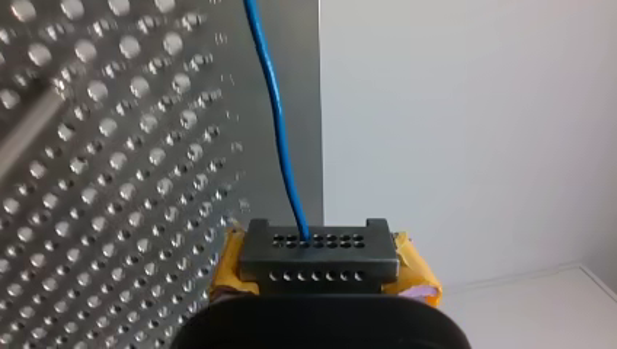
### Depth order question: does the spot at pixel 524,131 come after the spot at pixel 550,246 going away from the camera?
No

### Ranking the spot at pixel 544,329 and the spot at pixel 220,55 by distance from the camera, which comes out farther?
The spot at pixel 544,329

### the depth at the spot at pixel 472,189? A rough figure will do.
1182 millimeters

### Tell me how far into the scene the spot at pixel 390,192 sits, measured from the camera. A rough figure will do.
1087 millimeters

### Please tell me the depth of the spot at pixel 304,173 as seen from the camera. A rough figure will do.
266 millimeters

